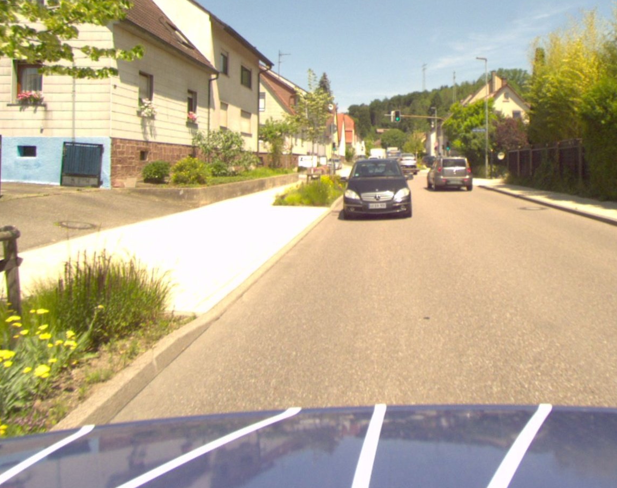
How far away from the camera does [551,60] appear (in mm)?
19454

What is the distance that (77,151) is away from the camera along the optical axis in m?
15.4

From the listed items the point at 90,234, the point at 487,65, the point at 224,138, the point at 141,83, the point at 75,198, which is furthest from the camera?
the point at 487,65

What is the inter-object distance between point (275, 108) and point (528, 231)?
33.5 meters

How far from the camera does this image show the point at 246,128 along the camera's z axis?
28875 mm

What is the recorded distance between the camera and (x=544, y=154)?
19340 millimetres

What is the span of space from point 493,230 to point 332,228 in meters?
3.83

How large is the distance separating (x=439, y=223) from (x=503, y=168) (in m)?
21.6

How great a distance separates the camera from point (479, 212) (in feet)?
45.7

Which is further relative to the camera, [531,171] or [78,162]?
[531,171]

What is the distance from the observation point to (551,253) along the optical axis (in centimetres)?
786

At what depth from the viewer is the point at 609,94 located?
12485 mm

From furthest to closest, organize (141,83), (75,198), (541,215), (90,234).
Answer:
(141,83)
(75,198)
(541,215)
(90,234)

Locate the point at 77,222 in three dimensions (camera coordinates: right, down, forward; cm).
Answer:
(-488, -56, 1150)

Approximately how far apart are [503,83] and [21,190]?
5389 cm

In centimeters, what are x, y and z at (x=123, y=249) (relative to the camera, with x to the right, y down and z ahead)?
(-315, 2, 930)

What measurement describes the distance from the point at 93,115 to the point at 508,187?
17990 mm

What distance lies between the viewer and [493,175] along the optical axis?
3088 cm

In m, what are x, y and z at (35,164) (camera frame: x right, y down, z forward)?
(-8.05, -2.50, 15.91)

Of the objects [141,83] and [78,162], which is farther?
[141,83]

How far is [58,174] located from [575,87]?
17.2 meters

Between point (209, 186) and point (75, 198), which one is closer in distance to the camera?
point (75, 198)

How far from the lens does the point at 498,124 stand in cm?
3118
